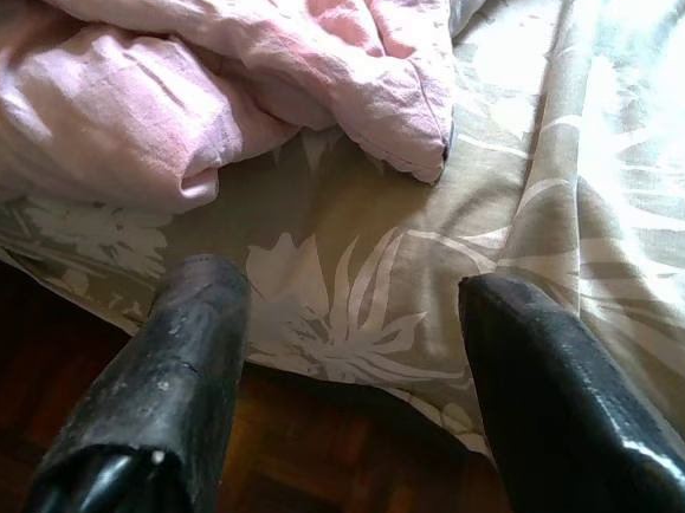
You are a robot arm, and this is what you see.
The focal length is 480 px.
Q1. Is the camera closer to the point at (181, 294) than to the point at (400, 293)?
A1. Yes

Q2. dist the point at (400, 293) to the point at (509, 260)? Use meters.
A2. 0.058

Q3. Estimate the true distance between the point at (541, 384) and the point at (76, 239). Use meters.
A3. 0.299

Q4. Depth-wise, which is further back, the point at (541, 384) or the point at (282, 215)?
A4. point at (282, 215)

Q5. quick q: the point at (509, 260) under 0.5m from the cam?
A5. Yes

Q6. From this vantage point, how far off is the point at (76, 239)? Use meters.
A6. 0.292

